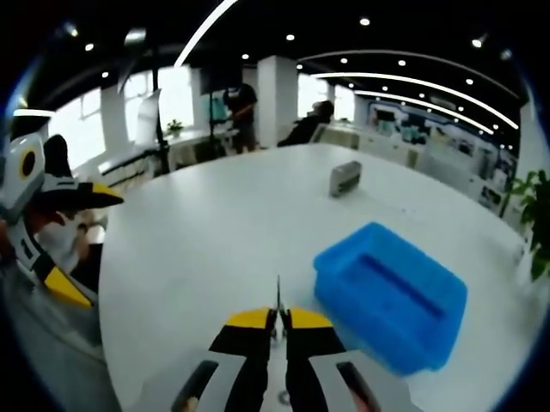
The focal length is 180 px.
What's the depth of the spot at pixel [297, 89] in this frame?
Approx. 326.9 cm
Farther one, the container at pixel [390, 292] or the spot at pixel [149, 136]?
The spot at pixel [149, 136]
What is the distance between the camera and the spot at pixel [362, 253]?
Approx. 23.0 cm
